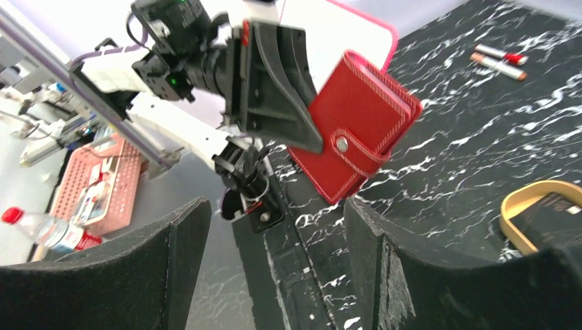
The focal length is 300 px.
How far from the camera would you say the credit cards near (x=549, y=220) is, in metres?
about 0.394 m
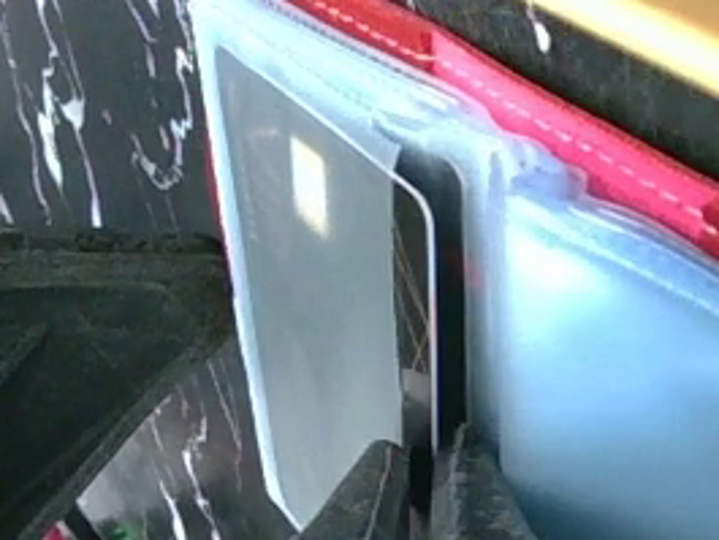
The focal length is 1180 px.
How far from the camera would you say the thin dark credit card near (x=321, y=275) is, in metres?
about 0.159 m
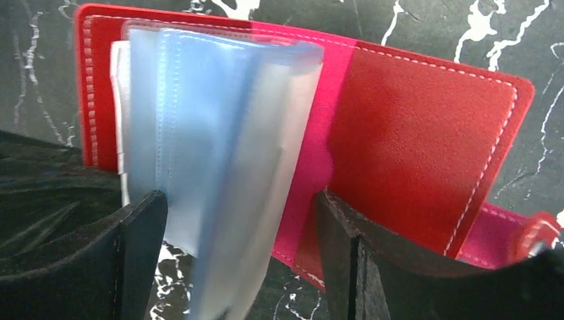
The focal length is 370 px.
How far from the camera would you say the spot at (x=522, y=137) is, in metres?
about 0.146 m
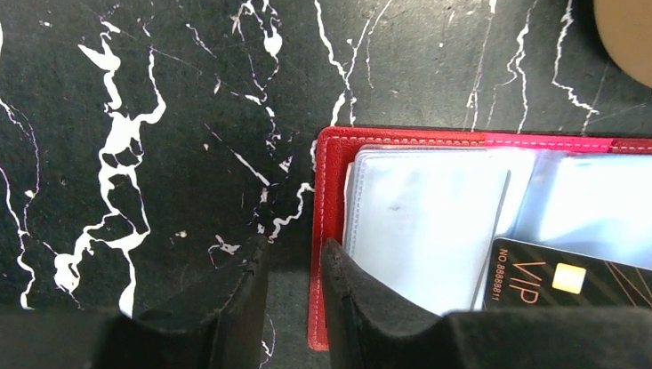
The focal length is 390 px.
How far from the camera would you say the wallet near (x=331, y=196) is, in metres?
about 0.144 m
